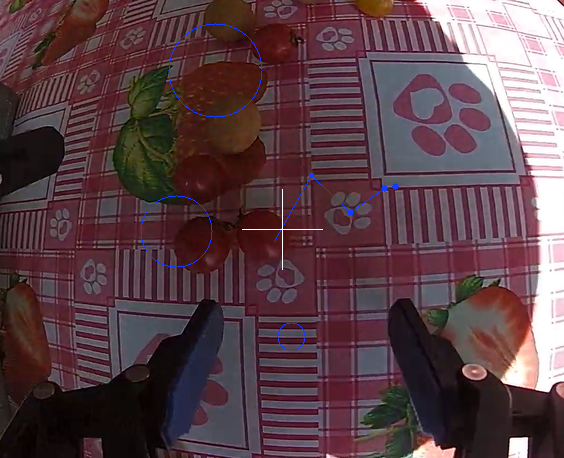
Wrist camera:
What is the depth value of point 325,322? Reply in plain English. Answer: The distance from the camera to point 325,322 comes out to 13.4 cm.
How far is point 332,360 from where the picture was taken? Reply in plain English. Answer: Relative to the camera, point 332,360 sits at a depth of 13.1 cm.
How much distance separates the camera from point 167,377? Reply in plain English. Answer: As far as I can tell, point 167,377 is 7.7 cm from the camera.
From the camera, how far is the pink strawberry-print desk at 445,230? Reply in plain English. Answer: The depth of the pink strawberry-print desk at 445,230 is 13.2 cm.
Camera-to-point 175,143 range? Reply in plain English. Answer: The depth of point 175,143 is 16.0 cm.
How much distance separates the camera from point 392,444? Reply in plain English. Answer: Point 392,444 is at a depth of 12.0 cm.
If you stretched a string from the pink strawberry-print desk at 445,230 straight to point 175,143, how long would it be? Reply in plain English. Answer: A straight line from the pink strawberry-print desk at 445,230 to point 175,143 would be 13.2 cm long.
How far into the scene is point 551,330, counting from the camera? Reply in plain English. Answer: Measured from the camera, point 551,330 is 11.5 cm away.
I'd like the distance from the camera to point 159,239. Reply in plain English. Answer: The depth of point 159,239 is 15.2 cm.
